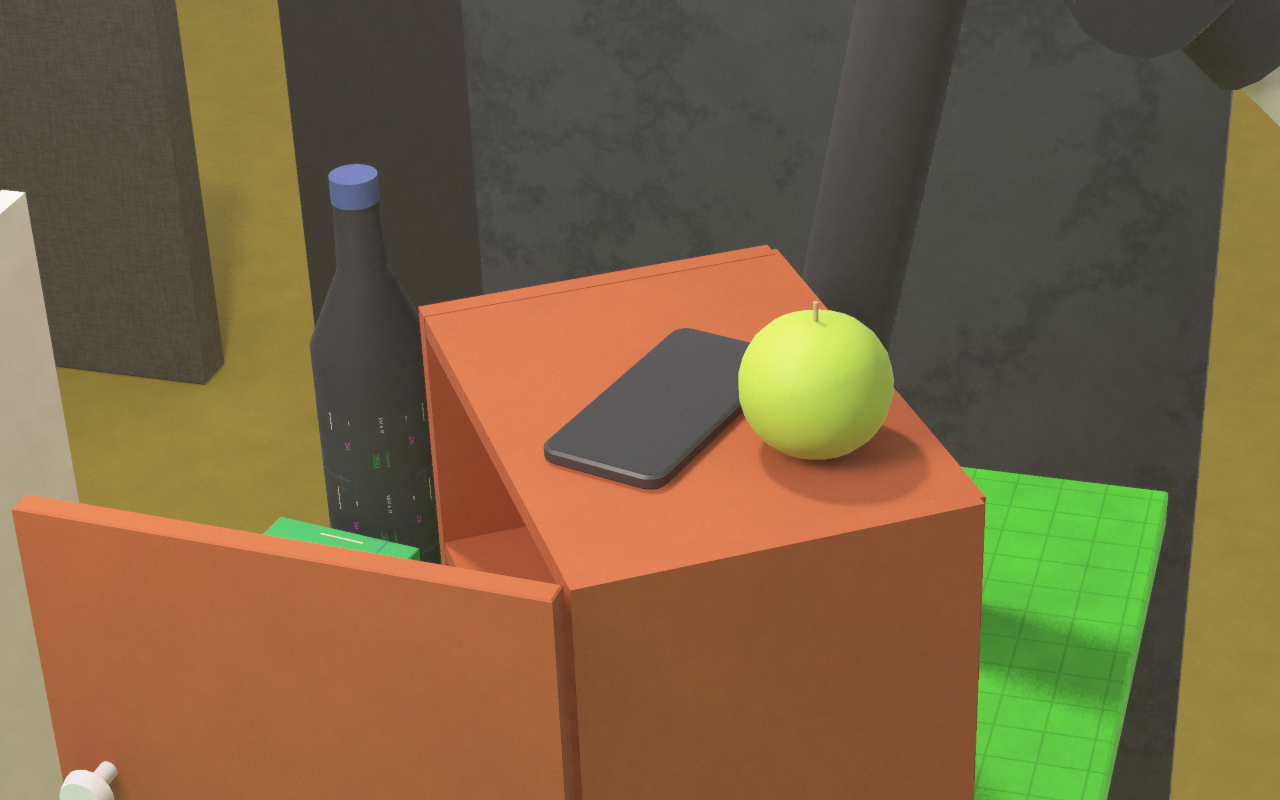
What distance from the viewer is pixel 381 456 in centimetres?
158.9

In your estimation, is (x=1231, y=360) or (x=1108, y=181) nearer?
(x=1108, y=181)

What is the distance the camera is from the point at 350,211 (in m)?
1.529

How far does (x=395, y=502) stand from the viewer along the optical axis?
1608mm

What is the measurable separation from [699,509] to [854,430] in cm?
8.2

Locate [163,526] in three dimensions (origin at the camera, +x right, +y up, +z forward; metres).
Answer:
(-0.225, -0.060, 1.186)

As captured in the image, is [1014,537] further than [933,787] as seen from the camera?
Yes

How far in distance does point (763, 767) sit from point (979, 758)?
0.322 m

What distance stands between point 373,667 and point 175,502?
2.077 meters

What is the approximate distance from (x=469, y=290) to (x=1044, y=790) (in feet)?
5.832

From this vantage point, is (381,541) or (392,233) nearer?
(381,541)

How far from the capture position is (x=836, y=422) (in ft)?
3.872

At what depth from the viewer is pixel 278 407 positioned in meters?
3.403

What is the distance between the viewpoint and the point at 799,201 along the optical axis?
6.225 ft

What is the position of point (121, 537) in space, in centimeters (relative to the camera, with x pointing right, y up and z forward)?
(-24.6, -6.5, 119.1)

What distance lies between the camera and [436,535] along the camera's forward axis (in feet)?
5.386

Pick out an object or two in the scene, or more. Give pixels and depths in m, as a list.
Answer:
- bottle (372,383): 1.562 m

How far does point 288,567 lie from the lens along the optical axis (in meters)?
1.164
